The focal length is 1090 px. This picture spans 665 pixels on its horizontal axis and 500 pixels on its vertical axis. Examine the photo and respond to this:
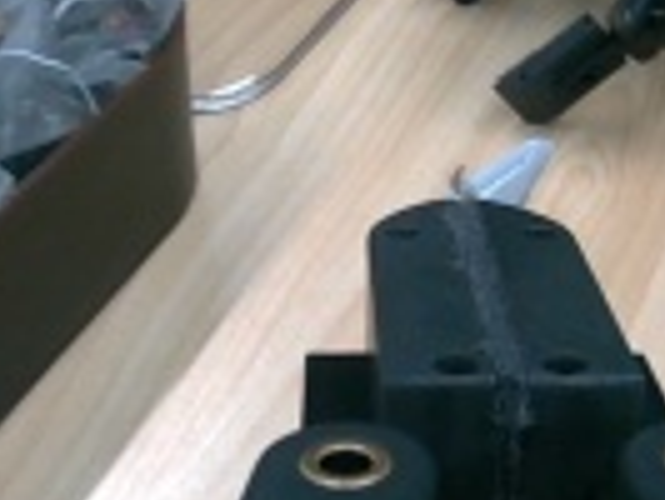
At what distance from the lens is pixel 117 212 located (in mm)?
305

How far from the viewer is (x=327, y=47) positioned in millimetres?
411

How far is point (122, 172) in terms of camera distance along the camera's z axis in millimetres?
299

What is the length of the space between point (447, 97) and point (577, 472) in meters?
0.314

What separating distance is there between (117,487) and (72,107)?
9.9cm

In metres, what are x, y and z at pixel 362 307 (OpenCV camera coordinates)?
(0.009, 0.017, 0.321)

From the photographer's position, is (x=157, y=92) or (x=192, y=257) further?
(x=192, y=257)

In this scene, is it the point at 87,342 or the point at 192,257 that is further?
the point at 192,257

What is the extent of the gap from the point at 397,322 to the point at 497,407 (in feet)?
0.051

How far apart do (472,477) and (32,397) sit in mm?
227

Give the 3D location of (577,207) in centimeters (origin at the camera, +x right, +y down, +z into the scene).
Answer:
(8.0, -1.4, 35.4)

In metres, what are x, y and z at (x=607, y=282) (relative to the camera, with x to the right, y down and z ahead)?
(0.085, 0.010, 0.330)

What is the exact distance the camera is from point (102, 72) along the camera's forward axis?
0.976ft

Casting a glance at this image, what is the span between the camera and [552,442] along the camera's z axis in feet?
0.289

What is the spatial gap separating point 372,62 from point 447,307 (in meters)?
0.311

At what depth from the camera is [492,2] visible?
1.428ft

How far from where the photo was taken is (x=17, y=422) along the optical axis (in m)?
0.289

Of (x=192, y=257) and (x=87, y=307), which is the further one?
(x=192, y=257)

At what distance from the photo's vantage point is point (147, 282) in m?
0.326

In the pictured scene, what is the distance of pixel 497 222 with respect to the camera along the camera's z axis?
14.0 centimetres

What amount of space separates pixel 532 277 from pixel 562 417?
28 millimetres
